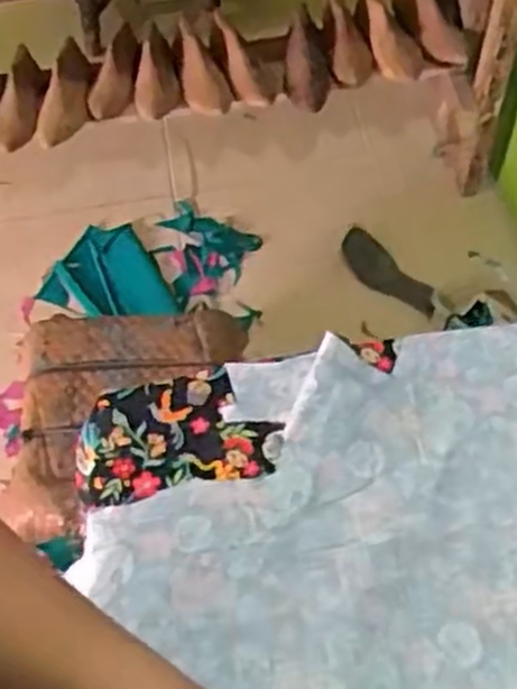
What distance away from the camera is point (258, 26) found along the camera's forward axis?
1.86 meters

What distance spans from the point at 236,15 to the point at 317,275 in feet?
2.30

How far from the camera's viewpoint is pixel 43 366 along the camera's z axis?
46.73 inches

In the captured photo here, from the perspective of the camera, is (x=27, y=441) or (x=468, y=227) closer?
(x=27, y=441)

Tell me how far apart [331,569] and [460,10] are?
118.1cm

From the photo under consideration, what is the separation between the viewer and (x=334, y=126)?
68.81 inches

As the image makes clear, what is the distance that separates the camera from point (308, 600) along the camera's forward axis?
1.858ft

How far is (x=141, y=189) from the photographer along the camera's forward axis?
167.8cm

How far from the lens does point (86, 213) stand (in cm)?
163.6

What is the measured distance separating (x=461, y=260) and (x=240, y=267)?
0.39 metres

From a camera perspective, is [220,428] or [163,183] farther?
[163,183]

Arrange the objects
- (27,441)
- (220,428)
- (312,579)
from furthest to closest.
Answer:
(27,441) → (220,428) → (312,579)

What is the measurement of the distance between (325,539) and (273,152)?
125.8 centimetres

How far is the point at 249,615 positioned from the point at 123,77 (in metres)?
1.21

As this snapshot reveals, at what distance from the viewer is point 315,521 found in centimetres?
59.8

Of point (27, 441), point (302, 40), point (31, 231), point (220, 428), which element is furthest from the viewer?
point (31, 231)

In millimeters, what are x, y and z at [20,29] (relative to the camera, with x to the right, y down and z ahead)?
(-475, -629, 1721)

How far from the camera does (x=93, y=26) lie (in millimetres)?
1879

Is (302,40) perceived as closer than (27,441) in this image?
No

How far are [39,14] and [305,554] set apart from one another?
1.45 metres

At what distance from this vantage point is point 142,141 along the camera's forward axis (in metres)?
1.74

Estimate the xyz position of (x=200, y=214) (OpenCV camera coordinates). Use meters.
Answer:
(-0.111, -0.247, 1.655)

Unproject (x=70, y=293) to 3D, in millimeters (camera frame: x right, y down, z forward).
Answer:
(-332, -91, 1537)
